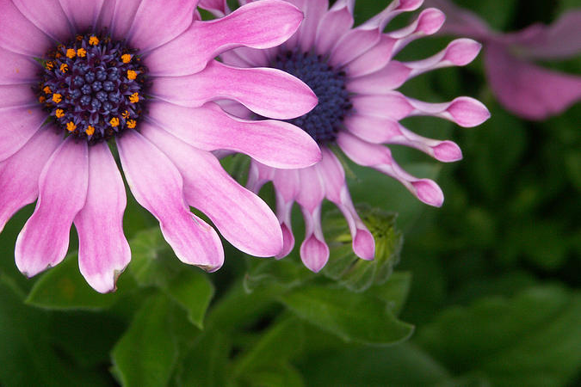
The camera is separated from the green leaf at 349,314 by 18.3 cm.
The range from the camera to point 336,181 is 16.4 cm.
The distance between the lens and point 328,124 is 17.0 cm.
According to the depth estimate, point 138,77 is 17.2 cm from the camera.
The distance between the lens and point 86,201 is 16.0 cm.
